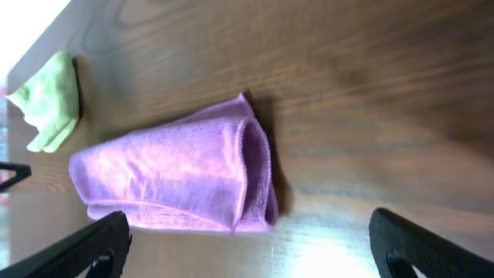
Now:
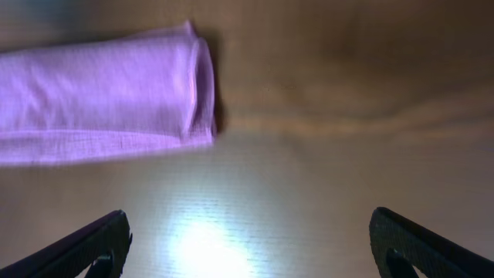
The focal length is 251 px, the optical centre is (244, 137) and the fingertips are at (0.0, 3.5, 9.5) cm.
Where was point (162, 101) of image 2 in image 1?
[218, 181]
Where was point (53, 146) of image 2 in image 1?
[144, 216]
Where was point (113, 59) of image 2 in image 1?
[175, 142]
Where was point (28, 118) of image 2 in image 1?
[131, 189]
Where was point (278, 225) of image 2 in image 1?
out of view
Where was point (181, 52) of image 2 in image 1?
[227, 135]
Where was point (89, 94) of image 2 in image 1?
[166, 170]
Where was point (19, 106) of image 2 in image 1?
[126, 178]
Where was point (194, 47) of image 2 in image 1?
[239, 129]
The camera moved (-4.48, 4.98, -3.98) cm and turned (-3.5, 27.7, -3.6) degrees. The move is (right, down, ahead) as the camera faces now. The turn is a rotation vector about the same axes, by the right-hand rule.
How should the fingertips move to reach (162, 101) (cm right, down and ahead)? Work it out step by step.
Match in image 1: (218, 181)
Lens distortion: small
With the camera's turn undone = (218, 181) rotated by (3.5, -27.7, 3.6) degrees = (75, 166)
Parallax in x = 75 - 162 = -87 px
Pixels from centre = 75 - 244 = -169 px
Depth = (focal length × move right - pixels from centre × move ahead) / parallax = (251 × (-4.48) - (-169) × (-3.98)) / (-87) = (-1124.48 - 672.62) / (-87) = -1797.1 / (-87) = 20.7 cm
Right of the camera = (x - centre x) × depth / focal length = (162 - 244) × 20.7 / 251 = -6.8 cm
Down from the camera = (y - centre y) × depth / focal length = (101 - 137) × 20.7 / 251 = -3.0 cm
Offset = (right, down, depth) - fingertips = (-6.8, -3.0, 20.7) - (0.0, 3.5, 9.5) = (-6.8, -6.5, 11.2) cm
Would closing now pinch that exact spot? no
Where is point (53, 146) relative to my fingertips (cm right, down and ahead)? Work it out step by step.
Match in image 1: (144, 216)
Lens distortion: small
With the camera's turn undone = (144, 216) rotated by (3.5, -27.7, 3.6) degrees = (-52, 215)
Parallax in x = -52 - 53 = -105 px
Pixels from centre = -52 - 244 = -296 px
Depth = (focal length × move right - pixels from centre × move ahead) / parallax = (251 × (-4.48) - (-296) × (-3.98)) / (-105) = (-1124.48 - 1178.08) / (-105) = -2302.56 / (-105) = 21.9 cm
Right of the camera ≈ -16.9 cm
Down from the camera ≈ 0.7 cm
Offset = (right, down, depth) - fingertips = (-16.9, 0.7, 21.9) - (0.0, 3.5, 9.5) = (-16.9, -2.8, 12.4) cm
Would closing now pinch that exact spot? no
